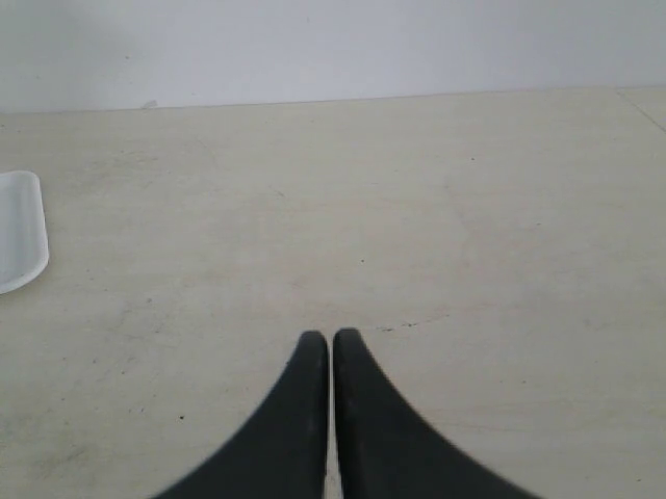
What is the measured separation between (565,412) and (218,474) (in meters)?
0.266

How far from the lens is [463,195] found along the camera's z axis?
46.0 cm

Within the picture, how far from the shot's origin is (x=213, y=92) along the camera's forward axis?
651 mm

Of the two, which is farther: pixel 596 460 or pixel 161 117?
pixel 161 117

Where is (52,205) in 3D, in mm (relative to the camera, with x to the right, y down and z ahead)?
(-260, -23, 483)

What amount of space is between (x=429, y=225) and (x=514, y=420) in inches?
7.23

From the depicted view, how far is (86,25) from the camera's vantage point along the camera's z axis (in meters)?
0.603

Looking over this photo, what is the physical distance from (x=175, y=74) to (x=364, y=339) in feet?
1.512

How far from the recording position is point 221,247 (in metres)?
0.415

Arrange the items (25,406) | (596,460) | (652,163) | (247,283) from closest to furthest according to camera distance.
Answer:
(596,460)
(25,406)
(247,283)
(652,163)

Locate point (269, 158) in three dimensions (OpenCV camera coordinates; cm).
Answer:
(-6.6, -7.5, 53.9)

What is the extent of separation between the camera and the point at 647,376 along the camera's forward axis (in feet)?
0.971

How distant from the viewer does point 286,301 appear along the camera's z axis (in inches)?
14.16

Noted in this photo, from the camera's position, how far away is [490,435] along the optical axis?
27.1 centimetres

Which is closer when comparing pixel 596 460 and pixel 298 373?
pixel 298 373

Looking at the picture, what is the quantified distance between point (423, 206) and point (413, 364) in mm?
175

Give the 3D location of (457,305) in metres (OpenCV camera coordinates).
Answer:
(0.085, 0.051, 0.349)

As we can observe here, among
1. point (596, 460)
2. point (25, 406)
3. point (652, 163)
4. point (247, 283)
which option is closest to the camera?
point (596, 460)

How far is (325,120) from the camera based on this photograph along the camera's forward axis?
61.0 cm

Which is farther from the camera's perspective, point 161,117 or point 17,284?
point 161,117

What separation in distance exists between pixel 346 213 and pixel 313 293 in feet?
0.341

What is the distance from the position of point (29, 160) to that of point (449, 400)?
1.662ft

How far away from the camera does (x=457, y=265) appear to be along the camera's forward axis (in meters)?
0.382
